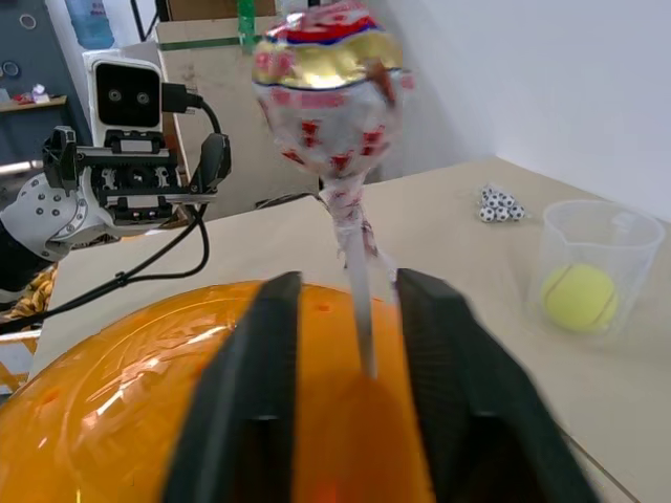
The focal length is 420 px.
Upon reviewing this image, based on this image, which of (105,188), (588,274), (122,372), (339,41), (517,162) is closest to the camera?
(339,41)

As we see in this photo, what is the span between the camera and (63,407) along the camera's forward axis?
0.382ft

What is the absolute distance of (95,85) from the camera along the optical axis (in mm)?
259

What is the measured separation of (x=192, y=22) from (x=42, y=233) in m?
0.759

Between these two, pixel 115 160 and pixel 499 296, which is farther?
pixel 499 296

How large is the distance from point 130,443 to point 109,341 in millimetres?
46

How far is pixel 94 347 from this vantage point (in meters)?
0.139

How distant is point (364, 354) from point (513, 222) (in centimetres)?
55.3

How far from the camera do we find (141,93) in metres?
0.273

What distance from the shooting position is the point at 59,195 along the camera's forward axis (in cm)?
29.2

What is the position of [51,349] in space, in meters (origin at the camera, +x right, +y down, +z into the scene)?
(-0.257, 0.091, 0.378)

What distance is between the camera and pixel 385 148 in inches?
3.73

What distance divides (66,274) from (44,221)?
242 millimetres

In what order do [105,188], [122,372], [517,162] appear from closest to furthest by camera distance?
1. [122,372]
2. [105,188]
3. [517,162]

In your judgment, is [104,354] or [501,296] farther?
[501,296]

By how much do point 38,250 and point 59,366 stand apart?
213 mm

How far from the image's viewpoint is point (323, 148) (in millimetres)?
93

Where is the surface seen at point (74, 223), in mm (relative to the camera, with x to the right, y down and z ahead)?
(-182, -20, 293)

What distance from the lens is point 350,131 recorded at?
0.089 metres

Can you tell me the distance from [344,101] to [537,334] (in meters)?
0.372

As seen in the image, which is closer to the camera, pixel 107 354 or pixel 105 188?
pixel 107 354

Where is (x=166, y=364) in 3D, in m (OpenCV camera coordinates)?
(-0.051, 0.035, 0.128)

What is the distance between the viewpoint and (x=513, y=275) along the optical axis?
1.544 feet
